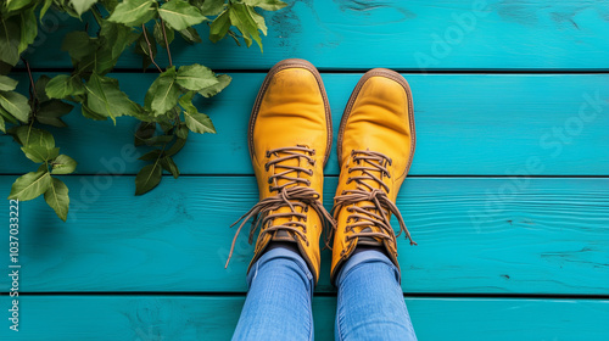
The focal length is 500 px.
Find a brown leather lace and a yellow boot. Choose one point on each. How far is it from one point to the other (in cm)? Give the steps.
Brown leather lace: pixel (286, 197), depth ≈ 63.9 cm
Yellow boot: pixel (290, 160), depth ≈ 67.3 cm
Offset in the image plane ≈ 4.9 cm
Depth offset = 67.3 - 63.9 = 3.4 cm
Straight-line distance = √(offset in the image plane² + depth offset²) = √(4.9² + 3.4²) = 6.0 cm
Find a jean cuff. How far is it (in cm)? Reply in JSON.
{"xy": [285, 256], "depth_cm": 59.6}
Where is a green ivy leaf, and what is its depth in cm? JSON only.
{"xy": [109, 98], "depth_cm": 55.1}
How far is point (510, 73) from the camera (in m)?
0.670
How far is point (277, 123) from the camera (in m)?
0.681
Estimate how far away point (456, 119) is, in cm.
66.9
